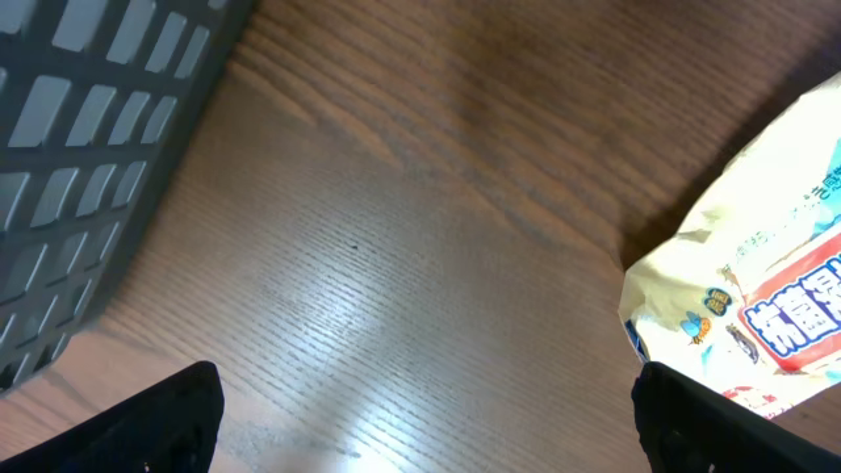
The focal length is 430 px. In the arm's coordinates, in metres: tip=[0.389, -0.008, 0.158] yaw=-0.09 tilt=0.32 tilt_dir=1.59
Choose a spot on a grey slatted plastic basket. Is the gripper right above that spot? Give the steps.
Grey slatted plastic basket: pixel (112, 63)
Spot straight below the gripper: (432, 255)
Gap right in the picture ~ -0.115 m
Gap up in the picture ~ 0.088 m
Picture right, in the arm's axes = (cos(yaw), sin(yaw)) = (cos(-0.09), sin(-0.09)) = (0.996, -0.090)
Picture up, in the arm's axes = (-sin(yaw), cos(yaw)) = (0.090, 0.996)
Move = gap right * picture right + gap up * picture up = -0.115 * (0.996, -0.090) + 0.088 * (0.090, 0.996) = (-0.107, 0.098) m
New position = tip + move = (0.389, -0.008) + (-0.107, 0.098) = (0.282, 0.090) m
Distance to move = sqrt((-0.107)**2 + 0.098**2) = 0.145 m
Lined up (within 0.02 m)? 0.145 >= 0.02, so no
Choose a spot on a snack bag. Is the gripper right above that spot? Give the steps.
Snack bag: pixel (731, 302)
Spot straight below the gripper: (432, 255)
Gap right in the picture ~ 0.154 m
Gap up in the picture ~ -0.014 m
Picture right, in the arm's axes = (cos(yaw), sin(yaw)) = (cos(-0.09), sin(-0.09)) = (0.996, -0.090)
Picture up, in the arm's axes = (-sin(yaw), cos(yaw)) = (0.090, 0.996)
Move = gap right * picture right + gap up * picture up = 0.154 * (0.996, -0.090) + (-0.014) * (0.090, 0.996) = (0.152, -0.028) m
New position = tip + move = (0.389, -0.008) + (0.152, -0.028) = (0.541, -0.036) m
Distance to move = sqrt(0.152**2 + (-0.028)**2) = 0.155 m
Lined up (within 0.02 m)? 0.155 >= 0.02, so no
